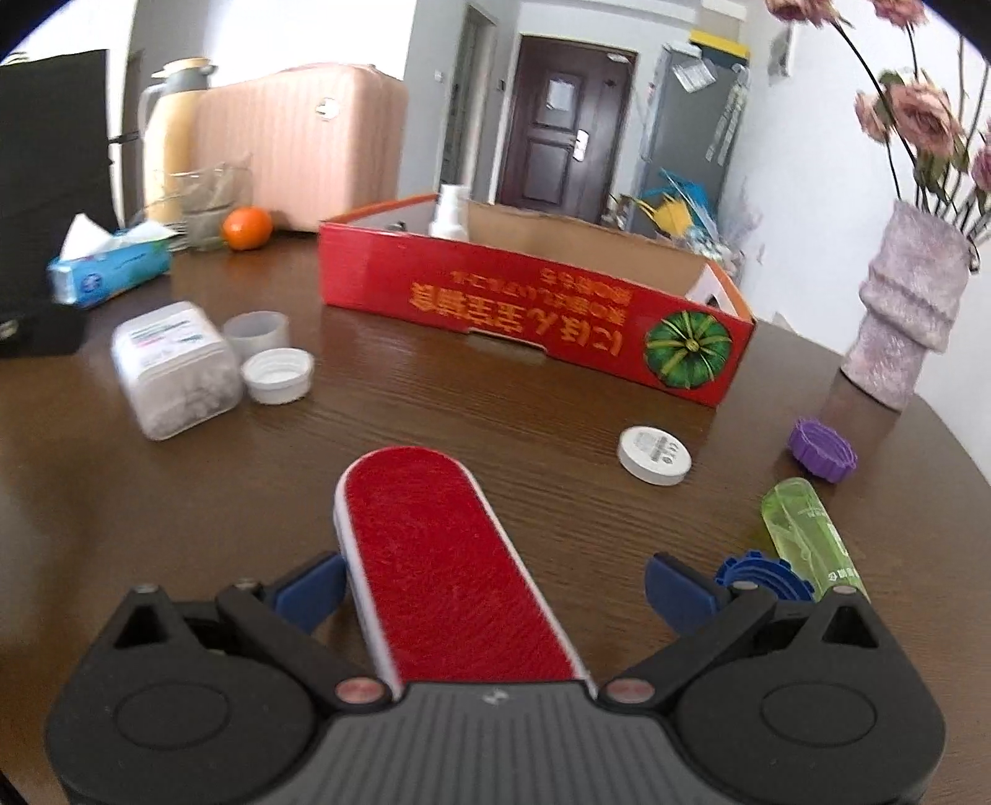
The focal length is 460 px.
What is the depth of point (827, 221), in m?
0.949
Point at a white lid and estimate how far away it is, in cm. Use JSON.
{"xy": [277, 375], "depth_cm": 22.8}
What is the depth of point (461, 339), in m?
0.323
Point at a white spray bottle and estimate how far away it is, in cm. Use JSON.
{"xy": [449, 214], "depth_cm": 36.0}
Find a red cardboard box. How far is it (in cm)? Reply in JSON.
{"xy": [533, 304], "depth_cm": 29.8}
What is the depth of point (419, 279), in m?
0.310
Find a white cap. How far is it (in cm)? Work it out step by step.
Position in the image: (654, 456)
Edge pixels: (619, 437), (687, 474)
Apparent span = √((687 - 619)² + (474 - 437)²) = 77 px
Actual span ≈ 4.1 cm
Depth = focal length · actual span / apparent span = 460 · 4.1 / 77 = 24.5 cm
